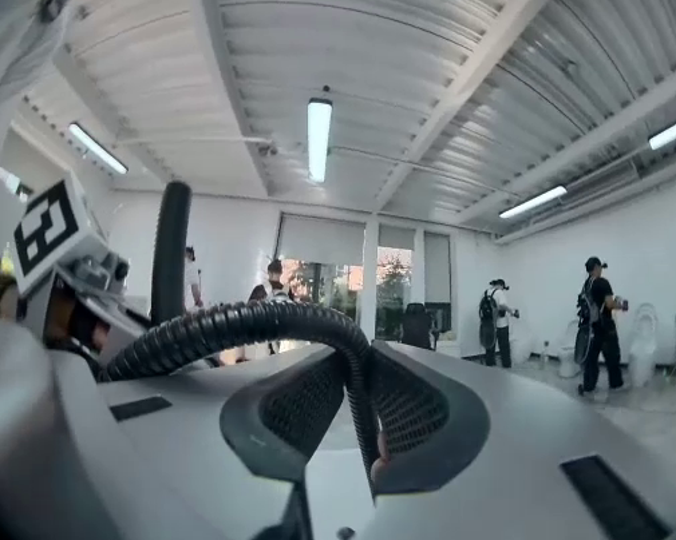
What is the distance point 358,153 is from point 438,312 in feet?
10.707

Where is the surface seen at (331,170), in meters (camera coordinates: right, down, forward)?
(-0.112, -1.396, 2.624)

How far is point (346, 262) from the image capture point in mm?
3549

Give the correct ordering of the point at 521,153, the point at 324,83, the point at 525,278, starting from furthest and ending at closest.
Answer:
the point at 525,278, the point at 521,153, the point at 324,83

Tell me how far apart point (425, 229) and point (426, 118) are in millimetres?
2460

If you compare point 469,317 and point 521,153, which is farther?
point 469,317

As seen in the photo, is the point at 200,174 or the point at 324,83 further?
the point at 200,174

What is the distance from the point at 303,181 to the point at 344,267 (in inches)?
63.78

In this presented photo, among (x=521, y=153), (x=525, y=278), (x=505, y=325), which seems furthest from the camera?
(x=525, y=278)

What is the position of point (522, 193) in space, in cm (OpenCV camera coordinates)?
(271.2, -106.8, 212.8)

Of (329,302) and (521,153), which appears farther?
(329,302)

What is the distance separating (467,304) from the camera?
11.670 feet

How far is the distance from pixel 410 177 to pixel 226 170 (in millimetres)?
2740

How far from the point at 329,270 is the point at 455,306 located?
2.546 metres

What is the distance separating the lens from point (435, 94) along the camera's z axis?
1218mm

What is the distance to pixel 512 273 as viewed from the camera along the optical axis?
11.394 ft

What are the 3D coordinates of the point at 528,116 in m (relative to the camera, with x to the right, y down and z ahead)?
(1.808, -1.424, 1.098)

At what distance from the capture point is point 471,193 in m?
2.677

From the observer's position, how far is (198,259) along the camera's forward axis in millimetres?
3089

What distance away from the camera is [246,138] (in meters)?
1.799

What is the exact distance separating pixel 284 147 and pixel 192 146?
53.02 inches

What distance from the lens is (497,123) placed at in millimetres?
1322

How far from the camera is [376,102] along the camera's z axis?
1429mm
